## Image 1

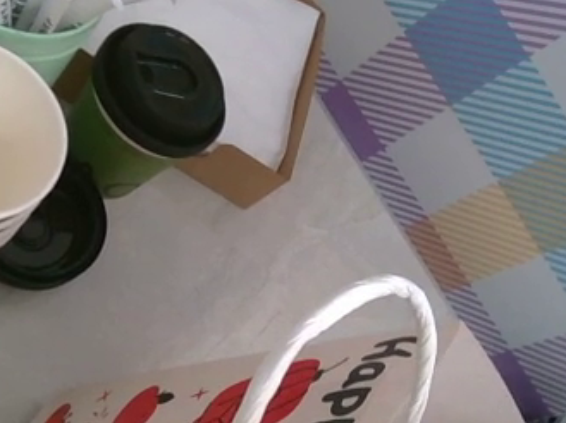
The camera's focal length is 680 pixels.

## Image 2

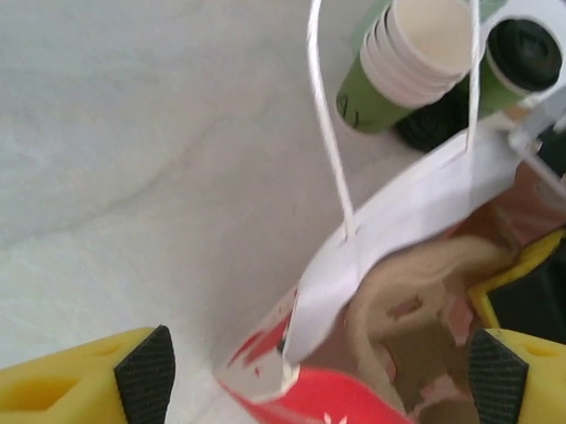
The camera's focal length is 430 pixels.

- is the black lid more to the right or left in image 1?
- Left.
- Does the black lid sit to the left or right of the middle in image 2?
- Right.
